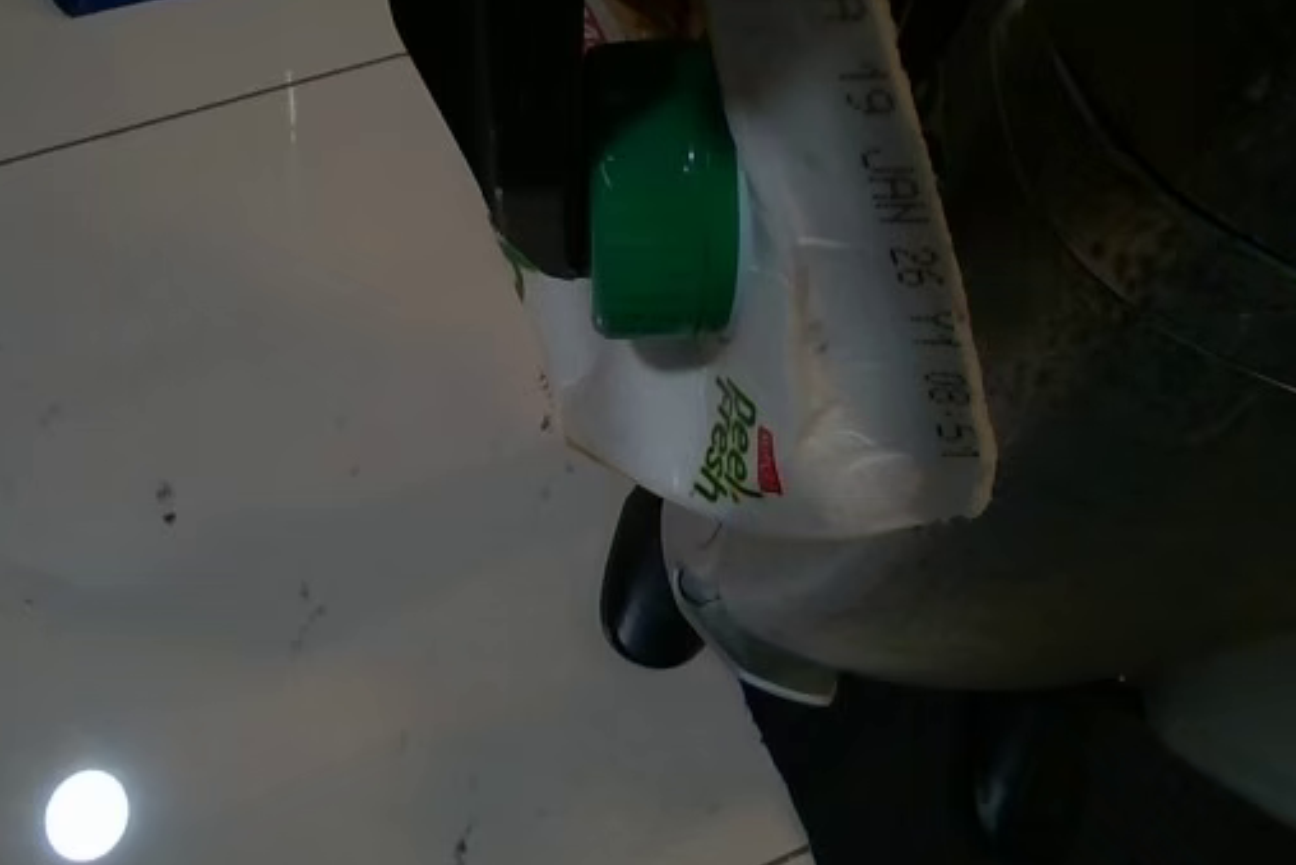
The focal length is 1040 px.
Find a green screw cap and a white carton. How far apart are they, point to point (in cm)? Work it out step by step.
Green screw cap: pixel (659, 225), depth ≈ 8.4 cm
White carton: pixel (830, 279), depth ≈ 8.2 cm
Offset in the image plane ≈ 1.4 cm
Depth offset = 8.4 − 8.2 = 0.2 cm
Distance = √(offset in the image plane² + depth offset²) = √(1.4² + 0.2²) = 1.4 cm
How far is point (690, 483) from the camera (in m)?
0.118
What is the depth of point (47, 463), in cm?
59.8
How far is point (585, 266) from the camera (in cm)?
9.6
